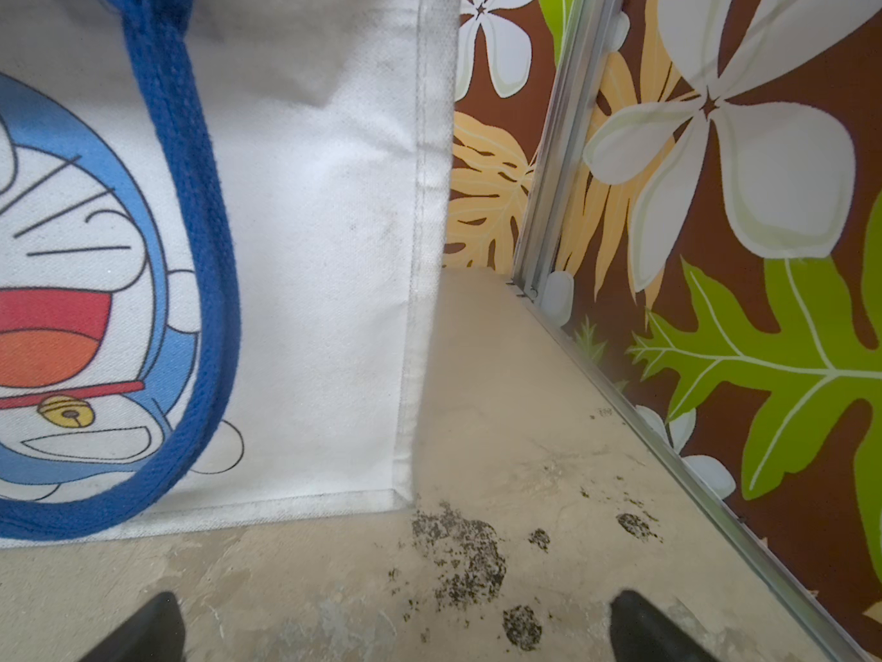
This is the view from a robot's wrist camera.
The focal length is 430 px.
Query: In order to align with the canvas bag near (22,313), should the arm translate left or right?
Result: left
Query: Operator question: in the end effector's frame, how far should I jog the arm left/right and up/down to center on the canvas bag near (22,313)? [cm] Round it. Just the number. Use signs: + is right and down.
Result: (-13, -4)
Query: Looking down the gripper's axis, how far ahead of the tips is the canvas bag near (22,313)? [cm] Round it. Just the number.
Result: 8
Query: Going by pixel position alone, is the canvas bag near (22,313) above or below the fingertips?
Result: above
